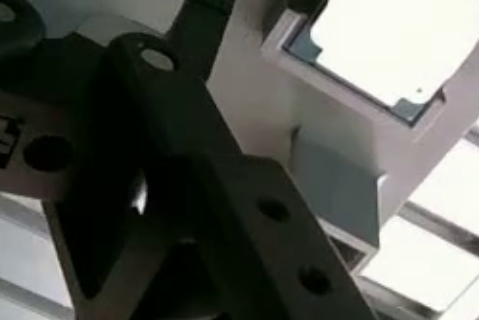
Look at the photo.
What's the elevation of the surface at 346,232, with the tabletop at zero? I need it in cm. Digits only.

4.5

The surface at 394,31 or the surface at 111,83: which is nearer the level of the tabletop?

surface at 394,31

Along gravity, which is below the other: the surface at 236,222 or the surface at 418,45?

surface at 418,45

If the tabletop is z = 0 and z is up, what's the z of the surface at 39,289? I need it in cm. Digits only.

0.0

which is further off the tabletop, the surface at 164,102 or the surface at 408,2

surface at 164,102

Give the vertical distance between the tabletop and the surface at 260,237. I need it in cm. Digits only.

15.8

